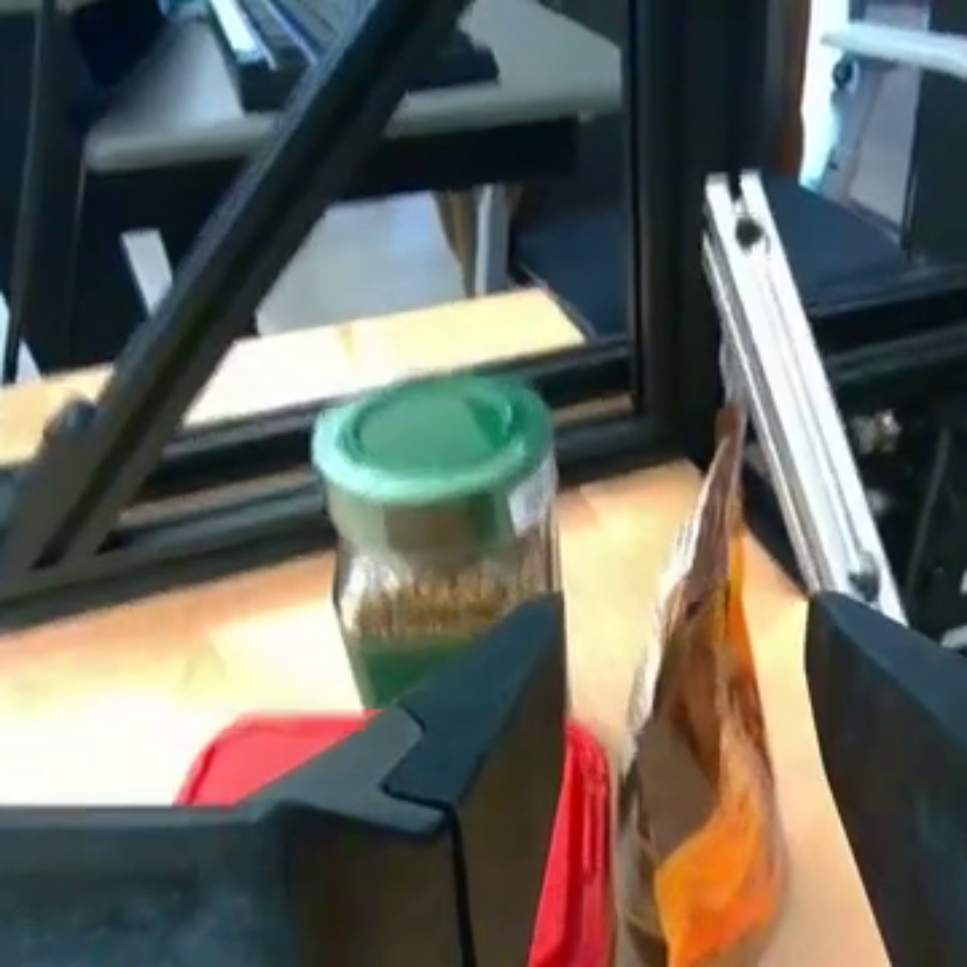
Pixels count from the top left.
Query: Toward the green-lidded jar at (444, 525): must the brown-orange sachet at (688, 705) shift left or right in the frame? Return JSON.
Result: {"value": "left"}
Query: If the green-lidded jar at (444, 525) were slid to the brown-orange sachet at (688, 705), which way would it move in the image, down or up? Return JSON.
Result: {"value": "down"}
